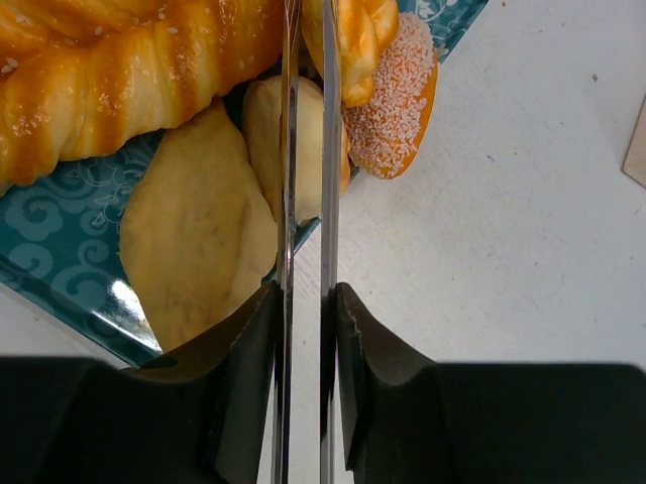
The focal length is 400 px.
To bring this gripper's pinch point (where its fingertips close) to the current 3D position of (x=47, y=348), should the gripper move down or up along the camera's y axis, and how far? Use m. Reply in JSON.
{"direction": "down", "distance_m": 0.042}

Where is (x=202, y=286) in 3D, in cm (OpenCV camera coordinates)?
(-5.8, 1.9, 19.1)

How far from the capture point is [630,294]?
1.181 ft

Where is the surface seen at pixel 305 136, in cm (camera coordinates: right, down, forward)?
(-0.9, -5.3, 19.0)

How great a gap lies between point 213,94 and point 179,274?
0.306ft

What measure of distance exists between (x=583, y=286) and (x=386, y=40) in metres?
0.280

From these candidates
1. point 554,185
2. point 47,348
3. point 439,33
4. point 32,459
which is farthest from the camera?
point 554,185

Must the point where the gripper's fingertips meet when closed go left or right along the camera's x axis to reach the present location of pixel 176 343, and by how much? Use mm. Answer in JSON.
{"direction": "left", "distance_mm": 63}

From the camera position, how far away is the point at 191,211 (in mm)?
203

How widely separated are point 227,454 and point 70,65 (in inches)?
7.05

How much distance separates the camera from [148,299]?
0.192 m

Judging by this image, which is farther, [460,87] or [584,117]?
[584,117]

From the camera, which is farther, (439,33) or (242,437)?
(439,33)

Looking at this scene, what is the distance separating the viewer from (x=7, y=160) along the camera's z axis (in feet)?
0.548

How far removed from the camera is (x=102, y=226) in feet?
0.763

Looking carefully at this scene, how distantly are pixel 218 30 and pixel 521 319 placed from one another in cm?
30.1

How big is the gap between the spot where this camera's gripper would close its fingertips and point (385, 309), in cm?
15.1

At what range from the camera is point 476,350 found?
31.0 cm

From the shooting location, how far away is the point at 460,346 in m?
0.306

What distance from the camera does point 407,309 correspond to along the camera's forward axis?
29.4 cm

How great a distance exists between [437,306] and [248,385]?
237 millimetres

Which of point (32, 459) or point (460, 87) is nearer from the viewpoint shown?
point (32, 459)

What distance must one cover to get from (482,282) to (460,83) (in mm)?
160

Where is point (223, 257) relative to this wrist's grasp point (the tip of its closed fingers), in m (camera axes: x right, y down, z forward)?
(-0.043, -0.012, 0.044)

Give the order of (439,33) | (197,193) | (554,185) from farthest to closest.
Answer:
(554,185) > (439,33) > (197,193)

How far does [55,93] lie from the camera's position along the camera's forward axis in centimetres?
16.6

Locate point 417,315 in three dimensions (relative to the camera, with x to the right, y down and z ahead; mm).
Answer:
(70, 50, 296)
